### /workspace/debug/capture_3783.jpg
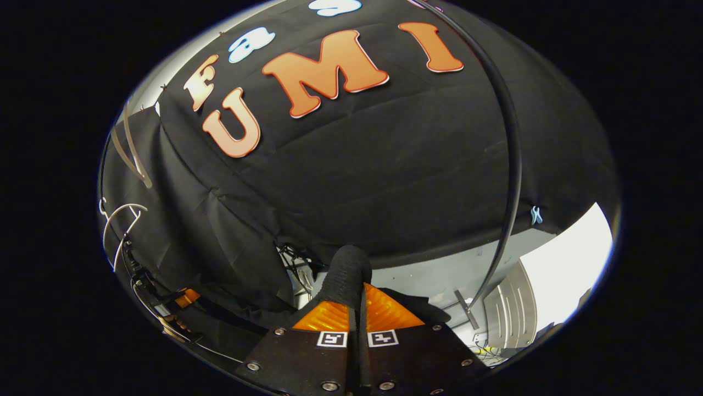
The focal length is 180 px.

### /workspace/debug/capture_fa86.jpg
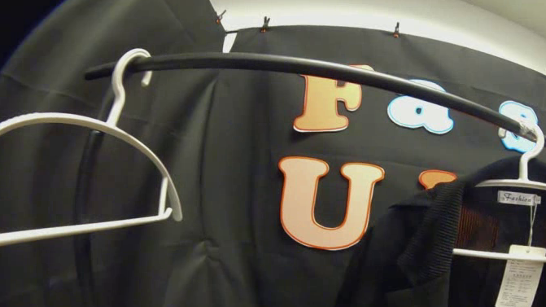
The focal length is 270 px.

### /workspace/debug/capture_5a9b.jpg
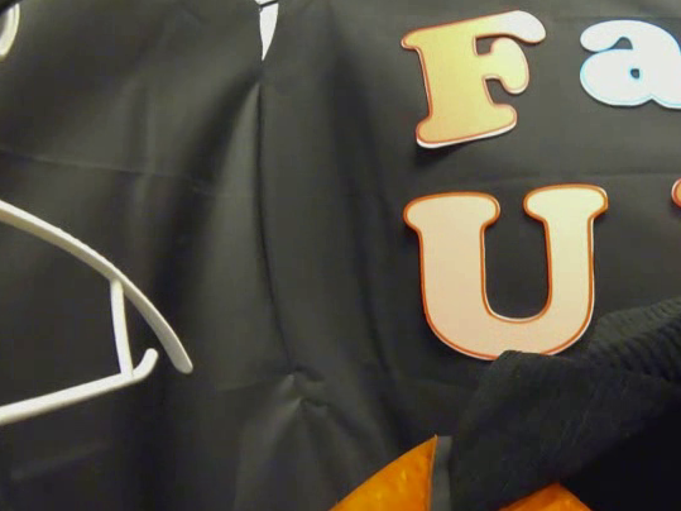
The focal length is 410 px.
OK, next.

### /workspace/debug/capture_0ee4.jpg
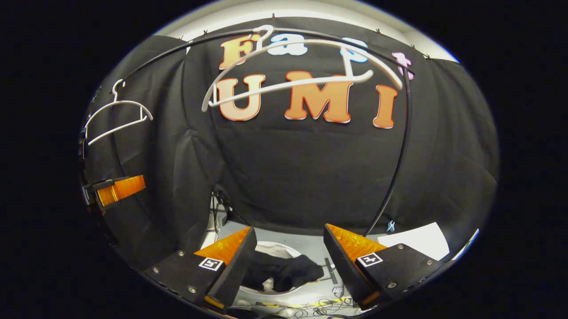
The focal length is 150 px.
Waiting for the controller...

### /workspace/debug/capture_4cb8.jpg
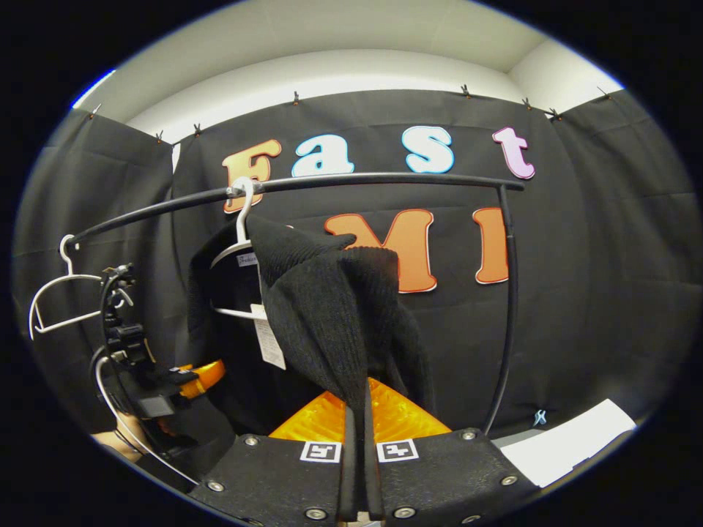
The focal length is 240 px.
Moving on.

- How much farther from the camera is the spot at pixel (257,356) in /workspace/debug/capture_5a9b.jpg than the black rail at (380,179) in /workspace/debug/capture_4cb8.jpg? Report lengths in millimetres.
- 351 mm
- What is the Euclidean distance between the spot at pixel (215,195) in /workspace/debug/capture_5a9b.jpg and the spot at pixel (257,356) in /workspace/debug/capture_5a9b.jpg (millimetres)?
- 315 mm
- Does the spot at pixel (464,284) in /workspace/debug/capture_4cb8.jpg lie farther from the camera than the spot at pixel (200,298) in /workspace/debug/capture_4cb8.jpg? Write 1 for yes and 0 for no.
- 1
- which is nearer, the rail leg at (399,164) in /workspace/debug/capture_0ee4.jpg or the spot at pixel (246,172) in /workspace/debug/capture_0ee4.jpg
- the rail leg at (399,164) in /workspace/debug/capture_0ee4.jpg
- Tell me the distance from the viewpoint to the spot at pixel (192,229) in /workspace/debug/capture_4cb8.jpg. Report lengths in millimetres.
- 896 mm
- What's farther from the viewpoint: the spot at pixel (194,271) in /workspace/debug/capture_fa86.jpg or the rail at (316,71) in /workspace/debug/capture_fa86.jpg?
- the spot at pixel (194,271) in /workspace/debug/capture_fa86.jpg
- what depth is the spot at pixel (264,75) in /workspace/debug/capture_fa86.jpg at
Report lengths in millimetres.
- 979 mm
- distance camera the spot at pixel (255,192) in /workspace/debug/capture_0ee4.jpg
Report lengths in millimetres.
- 1077 mm
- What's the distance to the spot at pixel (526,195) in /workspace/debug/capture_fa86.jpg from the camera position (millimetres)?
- 177 mm
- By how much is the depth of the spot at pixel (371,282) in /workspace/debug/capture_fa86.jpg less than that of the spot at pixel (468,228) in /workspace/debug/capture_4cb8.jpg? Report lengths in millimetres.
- 563 mm
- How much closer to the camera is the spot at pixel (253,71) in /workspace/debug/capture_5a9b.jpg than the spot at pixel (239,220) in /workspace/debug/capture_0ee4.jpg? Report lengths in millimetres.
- 437 mm
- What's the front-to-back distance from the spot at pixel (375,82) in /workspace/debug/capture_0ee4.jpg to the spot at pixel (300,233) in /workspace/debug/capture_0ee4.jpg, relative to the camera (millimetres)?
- 564 mm
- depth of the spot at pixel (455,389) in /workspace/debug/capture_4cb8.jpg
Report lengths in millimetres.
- 857 mm
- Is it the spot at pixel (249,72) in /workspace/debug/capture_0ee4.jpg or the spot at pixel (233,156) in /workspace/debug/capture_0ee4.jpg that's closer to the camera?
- the spot at pixel (249,72) in /workspace/debug/capture_0ee4.jpg
